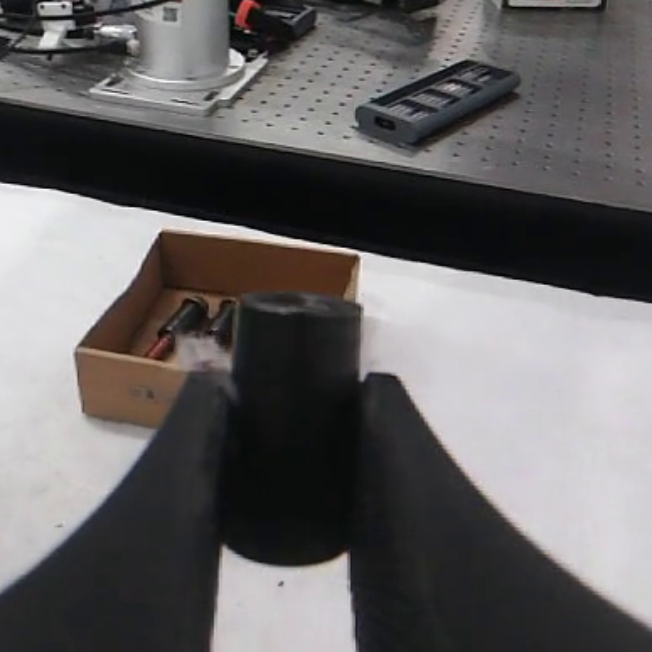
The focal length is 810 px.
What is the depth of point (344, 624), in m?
0.39
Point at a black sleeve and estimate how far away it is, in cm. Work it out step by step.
Pixel: (295, 344)
Edges: (283, 565), (302, 291)
Apparent size = sqrt((302 - 283)^2 + (565 - 291)^2) = 275 px
Physical size: about 3.6 cm
Depth = focal length * physical size / apparent size = 810 * 3.6 / 275 = 10.6 cm
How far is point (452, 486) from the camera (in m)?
0.09
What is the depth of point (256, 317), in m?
0.11
